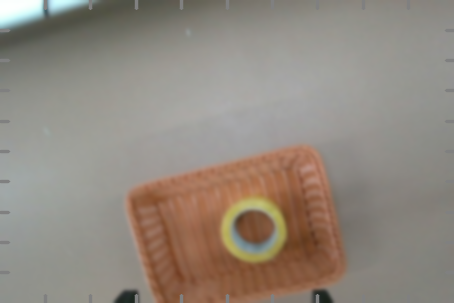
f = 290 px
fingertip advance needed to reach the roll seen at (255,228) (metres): 0.389
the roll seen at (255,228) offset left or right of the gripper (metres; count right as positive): 0.029
